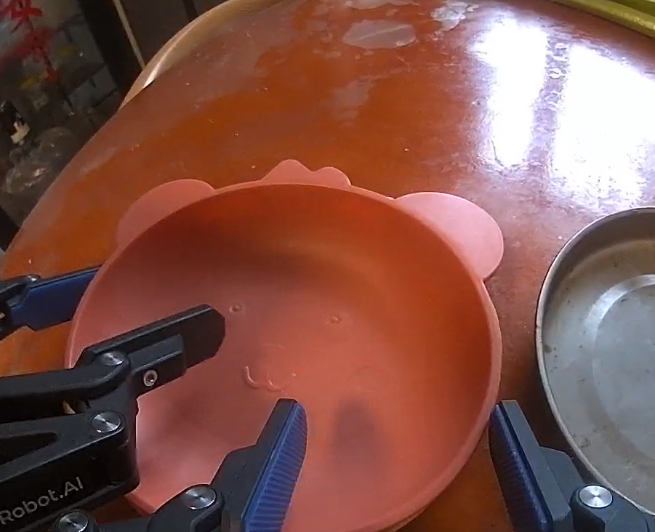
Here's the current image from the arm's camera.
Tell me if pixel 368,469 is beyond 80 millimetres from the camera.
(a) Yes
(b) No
(a) Yes
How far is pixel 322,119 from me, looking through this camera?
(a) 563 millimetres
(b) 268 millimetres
(b) 268 millimetres
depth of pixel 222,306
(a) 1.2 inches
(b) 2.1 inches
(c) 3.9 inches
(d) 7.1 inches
(d) 7.1 inches
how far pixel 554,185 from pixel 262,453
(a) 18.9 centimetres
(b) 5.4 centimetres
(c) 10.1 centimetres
(a) 18.9 centimetres
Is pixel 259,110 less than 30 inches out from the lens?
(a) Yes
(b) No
(a) Yes
